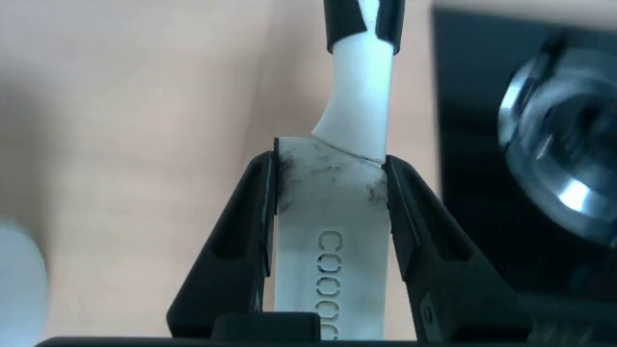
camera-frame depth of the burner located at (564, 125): The burner located at (564, 125) sits about 33.8 centimetres away.
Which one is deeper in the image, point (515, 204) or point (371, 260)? The more distant is point (515, 204).
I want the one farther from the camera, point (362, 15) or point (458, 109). It's point (458, 109).
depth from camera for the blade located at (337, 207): 11.4 centimetres or so.
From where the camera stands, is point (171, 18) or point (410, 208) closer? Point (410, 208) is in front.
